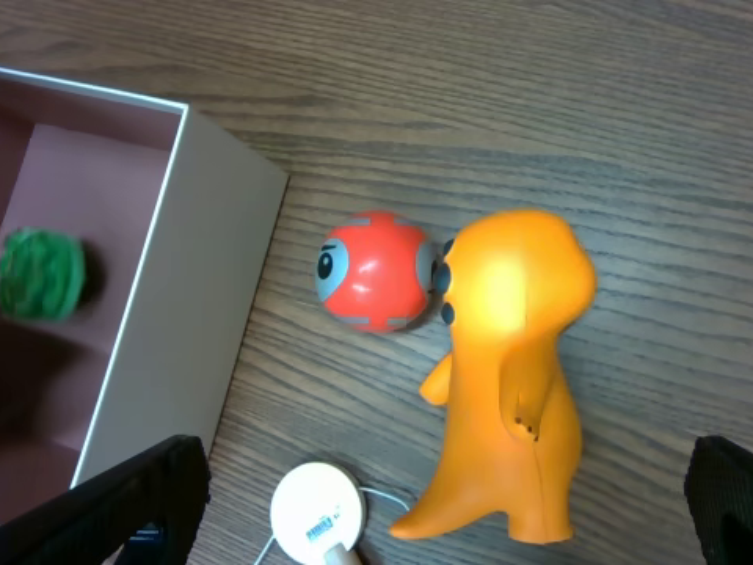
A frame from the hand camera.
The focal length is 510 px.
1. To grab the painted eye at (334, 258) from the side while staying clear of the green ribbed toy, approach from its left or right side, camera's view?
right
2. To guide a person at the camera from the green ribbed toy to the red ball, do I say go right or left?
right
